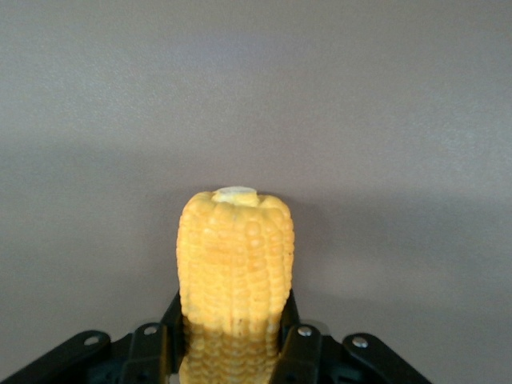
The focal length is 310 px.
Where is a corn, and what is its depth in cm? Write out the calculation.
Location: (235, 232)
Edges: (180, 285), (290, 285)
Size in the image = 290 − 180 = 110 px
True size ≈ 4.7 cm
Distance from the camera = focal length × true size / size in the image = 310 × 4.7 / 110 = 13.2 cm
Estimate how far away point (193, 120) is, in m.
0.154
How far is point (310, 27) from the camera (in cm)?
14.6
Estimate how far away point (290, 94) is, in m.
0.150
